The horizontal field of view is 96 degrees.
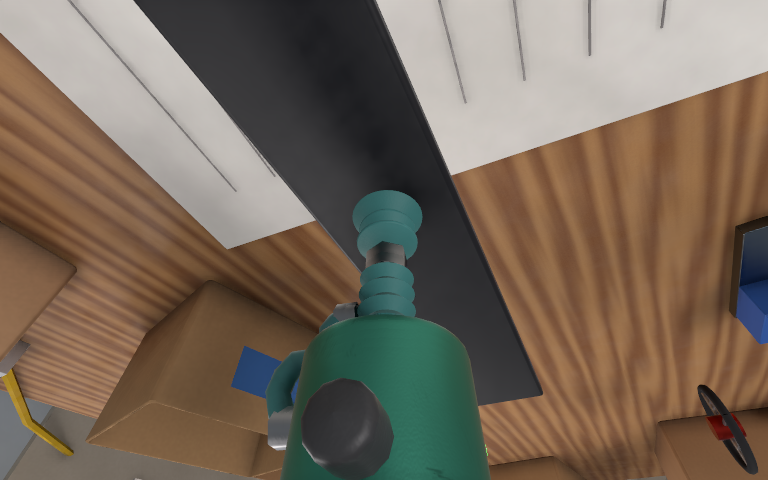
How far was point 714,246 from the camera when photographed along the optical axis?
18.24 inches

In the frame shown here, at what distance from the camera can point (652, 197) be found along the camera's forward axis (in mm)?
408

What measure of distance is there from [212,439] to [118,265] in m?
0.35

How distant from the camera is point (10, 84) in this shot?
0.33 m

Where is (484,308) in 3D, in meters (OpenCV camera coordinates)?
(0.047, 0.032, 0.161)

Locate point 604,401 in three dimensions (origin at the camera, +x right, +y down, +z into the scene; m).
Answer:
(0.528, 0.386, 0.829)

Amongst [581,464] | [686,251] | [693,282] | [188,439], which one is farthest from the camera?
[581,464]

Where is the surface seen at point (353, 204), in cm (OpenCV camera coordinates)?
(-1.1, -1.2, 12.0)

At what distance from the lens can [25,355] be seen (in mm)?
700

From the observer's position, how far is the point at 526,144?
0.36 m

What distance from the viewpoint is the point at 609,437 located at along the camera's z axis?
3.319 feet

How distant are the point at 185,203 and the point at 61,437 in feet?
4.31

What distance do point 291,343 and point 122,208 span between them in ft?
1.00

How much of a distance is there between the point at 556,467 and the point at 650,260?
968 millimetres

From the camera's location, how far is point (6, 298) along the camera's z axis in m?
0.42

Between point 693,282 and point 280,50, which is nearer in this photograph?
point 280,50

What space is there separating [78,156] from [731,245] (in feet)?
2.65

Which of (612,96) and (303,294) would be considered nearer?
(612,96)

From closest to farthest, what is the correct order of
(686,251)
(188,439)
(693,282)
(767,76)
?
1. (767,76)
2. (686,251)
3. (693,282)
4. (188,439)

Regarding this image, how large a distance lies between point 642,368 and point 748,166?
49.5 cm

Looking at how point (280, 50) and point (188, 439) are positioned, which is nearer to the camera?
point (280, 50)

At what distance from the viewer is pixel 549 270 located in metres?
0.50

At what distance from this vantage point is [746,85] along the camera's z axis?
0.32 meters
